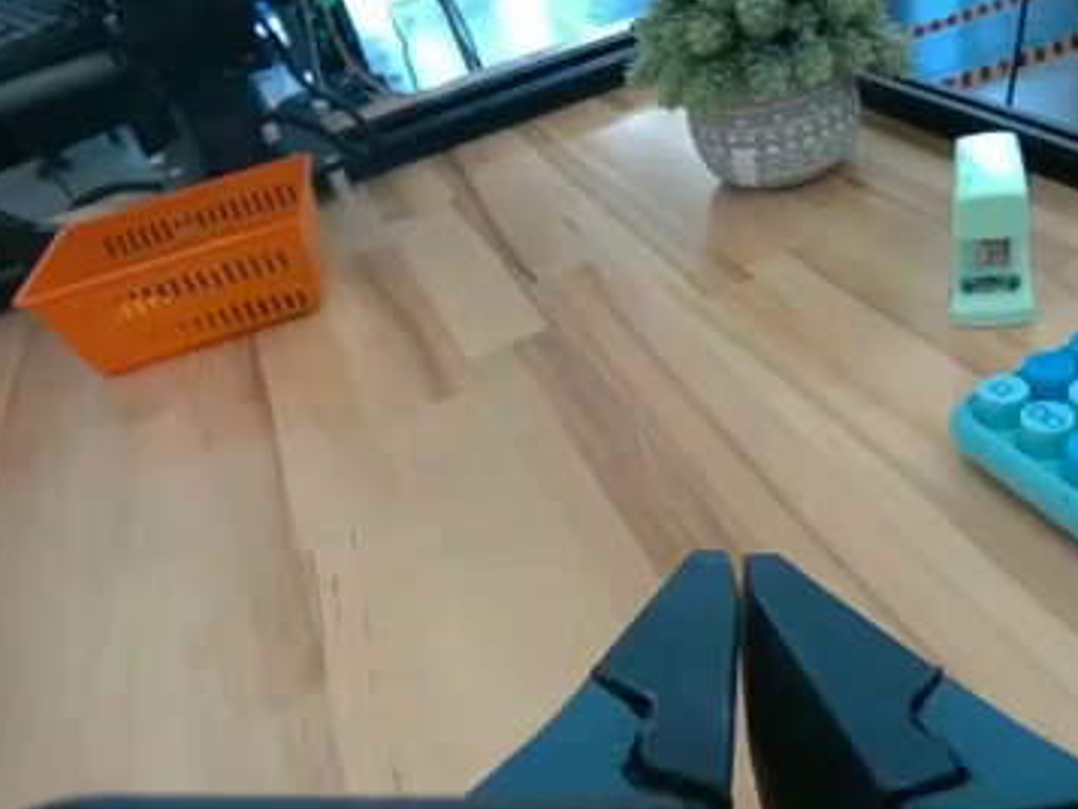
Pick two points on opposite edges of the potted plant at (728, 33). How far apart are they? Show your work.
Real size ≈ 13.3 cm
Opposite edges: (635, 33), (898, 33)
Apparent size = 898 − 635 = 263 px
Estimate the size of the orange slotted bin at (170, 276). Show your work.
Real size ≈ 14.5 cm
Opposite edges: (36, 316), (316, 229)
Apparent size = √((316 − 36)² + (316 − 229)²) = 293 px
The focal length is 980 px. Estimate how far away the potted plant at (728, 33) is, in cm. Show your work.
Distance = focal length × real size ÷ apparent size = 980 × 13.3 ÷ 263 = 49.6 cm
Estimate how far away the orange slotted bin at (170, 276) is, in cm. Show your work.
Distance = focal length × real size ÷ apparent size = 980 × 14.5 ÷ 293 = 48.5 cm
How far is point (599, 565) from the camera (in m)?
0.331
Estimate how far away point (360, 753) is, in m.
0.288
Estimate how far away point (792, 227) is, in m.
0.500
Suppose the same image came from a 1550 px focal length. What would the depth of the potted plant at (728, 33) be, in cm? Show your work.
Distance = focal length × real size ÷ apparent size = 1550 × 13.3 ÷ 263 = 78.4 cm
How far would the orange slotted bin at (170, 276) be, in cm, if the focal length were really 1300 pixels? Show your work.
Distance = focal length × real size ÷ apparent size = 1300 × 14.5 ÷ 293 = 64.3 cm
